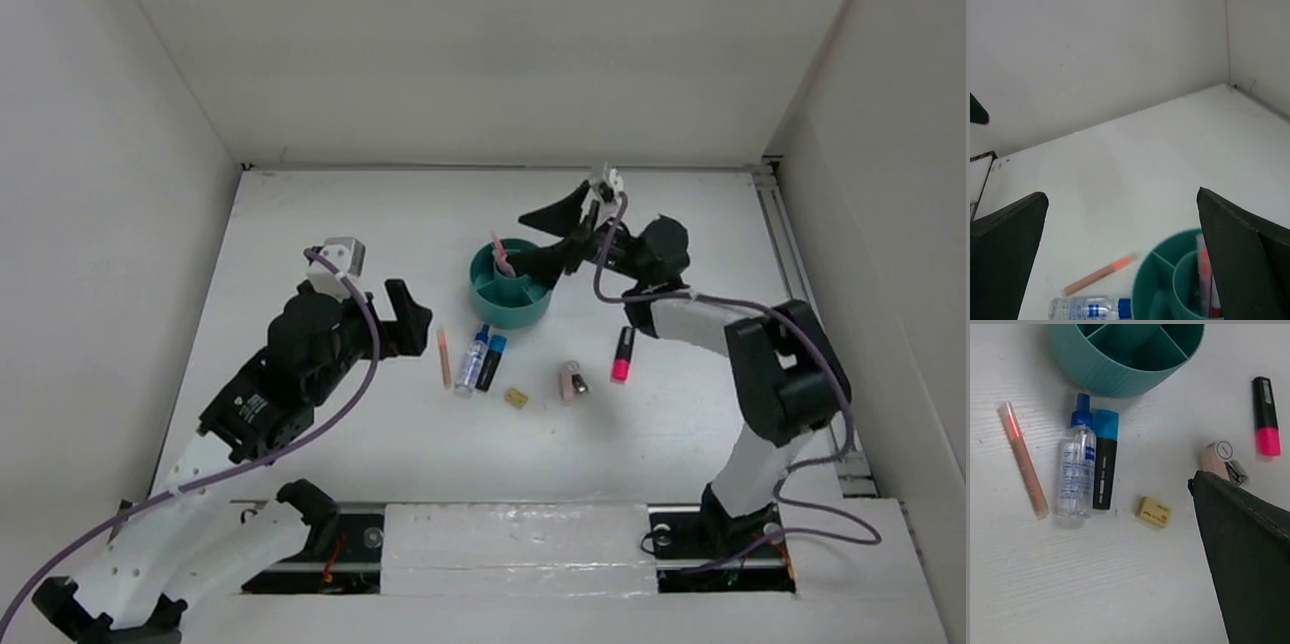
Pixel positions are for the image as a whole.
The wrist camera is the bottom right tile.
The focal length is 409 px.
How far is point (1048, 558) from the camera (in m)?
0.384
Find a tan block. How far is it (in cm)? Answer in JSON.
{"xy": [1155, 512], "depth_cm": 42.0}
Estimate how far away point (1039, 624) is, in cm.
36.4
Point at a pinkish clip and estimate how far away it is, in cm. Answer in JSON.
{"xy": [1221, 461], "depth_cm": 45.0}
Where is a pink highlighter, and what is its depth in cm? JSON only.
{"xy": [1264, 419], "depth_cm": 50.3}
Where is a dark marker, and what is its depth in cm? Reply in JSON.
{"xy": [1106, 463], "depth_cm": 41.1}
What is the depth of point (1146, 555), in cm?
41.6
